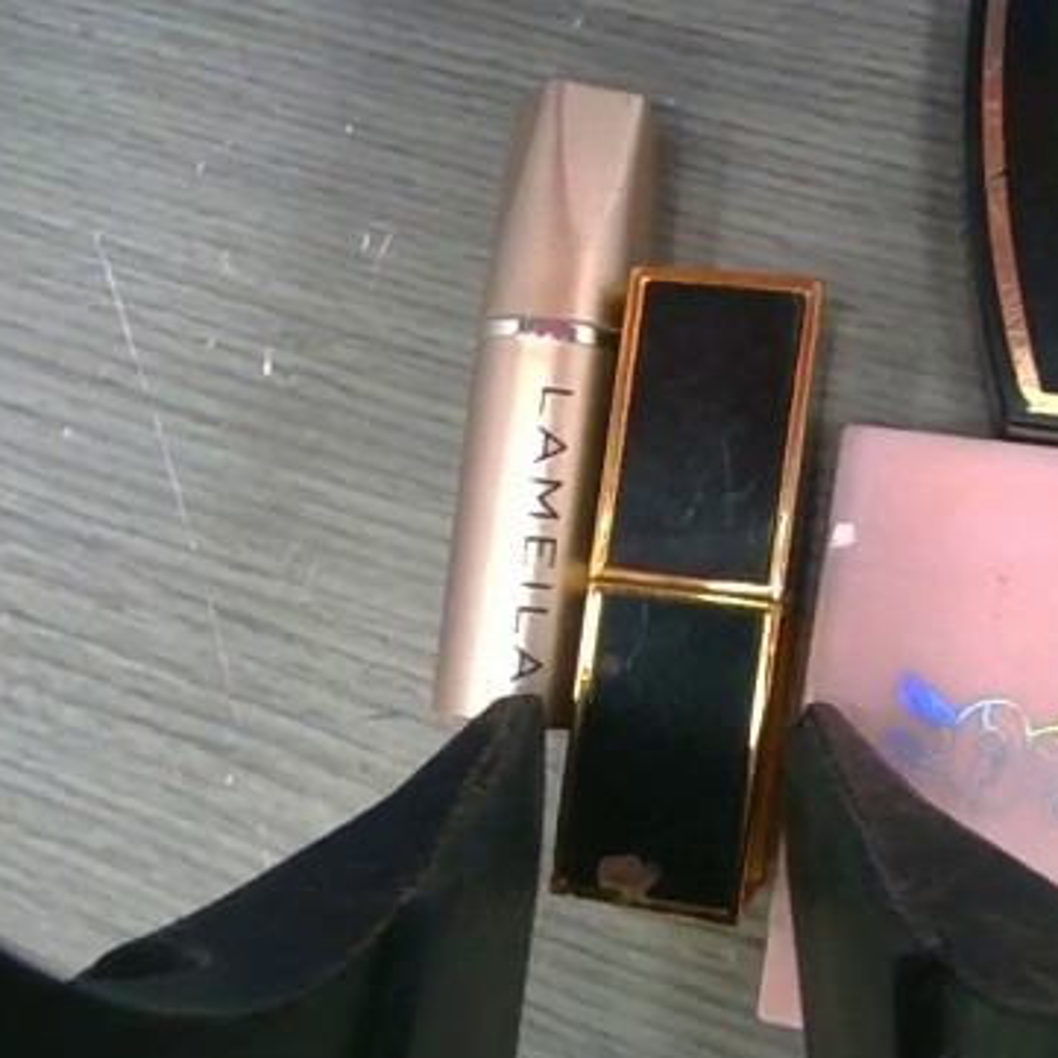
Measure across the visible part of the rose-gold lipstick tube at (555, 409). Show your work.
Actual span ≈ 1.7 cm
Edge pixels: (474, 396), (607, 418)
Span in the image = sqrt((607 - 474)^2 + (418 - 396)^2) = 135 px
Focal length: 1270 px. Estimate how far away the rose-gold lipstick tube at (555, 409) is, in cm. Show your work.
Distance from the camera = focal length * actual span / span in the image = 1270 * 1.7 / 135 = 16.0 cm
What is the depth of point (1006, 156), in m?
0.145
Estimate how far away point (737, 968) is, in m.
0.164
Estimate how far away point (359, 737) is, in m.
0.175
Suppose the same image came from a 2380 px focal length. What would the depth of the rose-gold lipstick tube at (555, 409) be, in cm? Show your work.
Distance from the camera = focal length * actual span / span in the image = 2380 * 1.7 / 135 = 30.0 cm
